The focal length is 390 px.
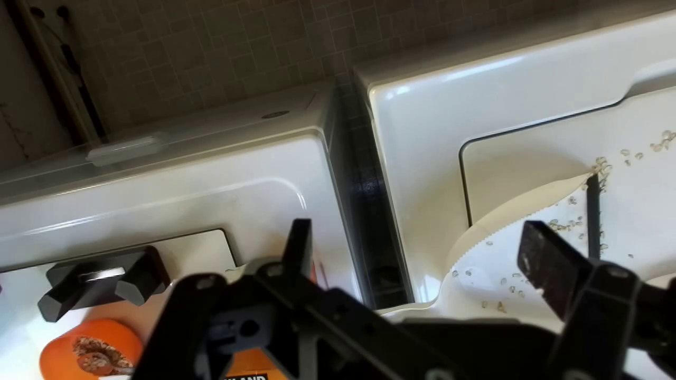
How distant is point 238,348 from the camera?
0.115m

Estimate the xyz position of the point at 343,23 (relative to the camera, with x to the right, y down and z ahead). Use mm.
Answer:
(6, -550, 1266)

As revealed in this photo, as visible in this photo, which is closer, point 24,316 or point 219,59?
point 24,316

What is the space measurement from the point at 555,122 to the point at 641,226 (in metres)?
0.169

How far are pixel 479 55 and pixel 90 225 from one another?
509 mm

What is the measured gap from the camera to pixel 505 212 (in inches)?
18.23

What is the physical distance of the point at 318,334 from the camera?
89 mm

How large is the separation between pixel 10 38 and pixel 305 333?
1.645 m

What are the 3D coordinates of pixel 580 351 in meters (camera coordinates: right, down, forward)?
(0.047, 0.031, 0.076)

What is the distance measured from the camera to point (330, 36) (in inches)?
50.44

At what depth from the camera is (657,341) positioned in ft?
0.372

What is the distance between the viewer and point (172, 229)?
0.483 metres

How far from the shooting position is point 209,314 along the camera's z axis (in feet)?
0.312

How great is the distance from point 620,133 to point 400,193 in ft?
0.810

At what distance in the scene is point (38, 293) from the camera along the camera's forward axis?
526 mm

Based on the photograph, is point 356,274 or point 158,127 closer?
point 356,274

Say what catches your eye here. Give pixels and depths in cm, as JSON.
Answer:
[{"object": "white dustpan", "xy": [475, 258], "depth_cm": 48.5}, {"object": "orange cup", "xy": [58, 356], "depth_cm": 51.3}]

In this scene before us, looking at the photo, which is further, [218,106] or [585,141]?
[218,106]
